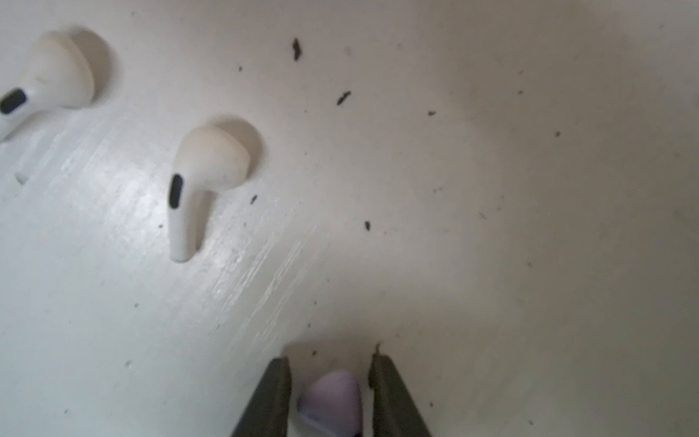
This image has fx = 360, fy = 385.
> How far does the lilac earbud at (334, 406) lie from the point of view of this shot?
0.094 m.
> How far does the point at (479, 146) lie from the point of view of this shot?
0.093 m.
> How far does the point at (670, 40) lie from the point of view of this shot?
0.093 m.
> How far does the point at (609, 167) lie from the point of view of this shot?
0.098 m.
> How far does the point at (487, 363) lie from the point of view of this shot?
0.107 m.
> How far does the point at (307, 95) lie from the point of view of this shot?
0.086 m.
